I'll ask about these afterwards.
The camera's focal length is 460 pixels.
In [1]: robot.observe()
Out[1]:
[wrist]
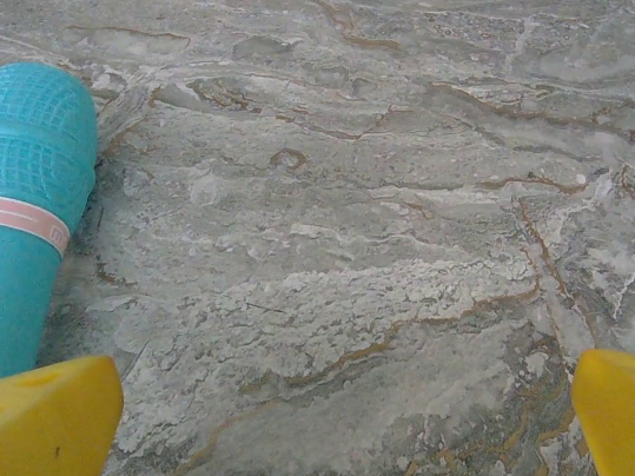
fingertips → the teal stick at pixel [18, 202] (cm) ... 11.2
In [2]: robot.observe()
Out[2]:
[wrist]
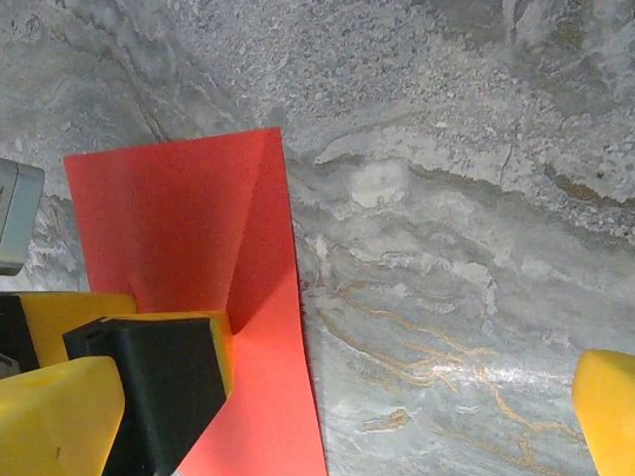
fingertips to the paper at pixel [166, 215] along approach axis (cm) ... 14.3
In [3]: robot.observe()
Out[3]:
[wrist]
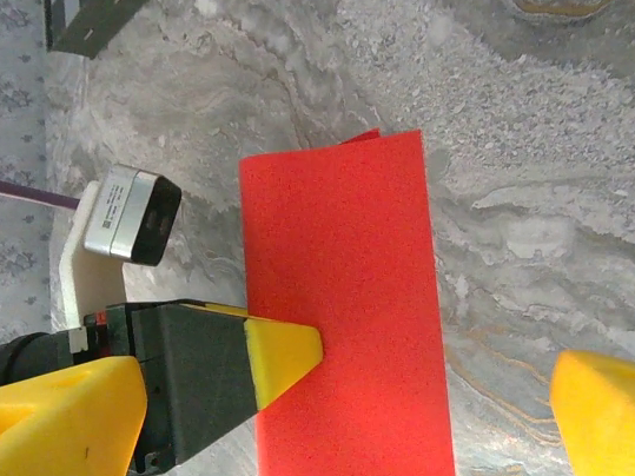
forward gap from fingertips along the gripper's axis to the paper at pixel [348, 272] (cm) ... 11.5
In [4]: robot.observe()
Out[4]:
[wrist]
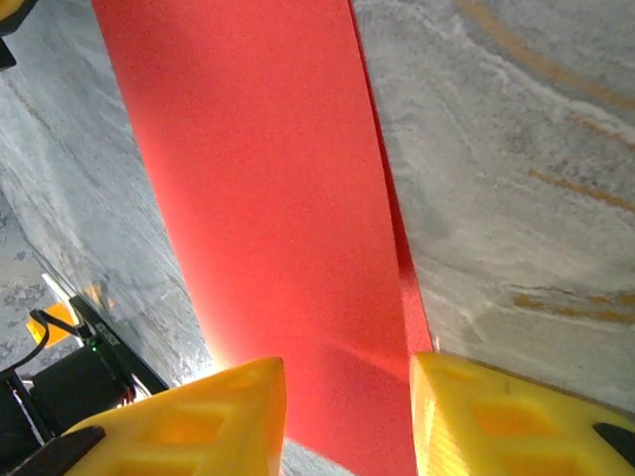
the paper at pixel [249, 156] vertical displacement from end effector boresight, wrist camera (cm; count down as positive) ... -3.5
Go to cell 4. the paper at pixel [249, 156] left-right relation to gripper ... left
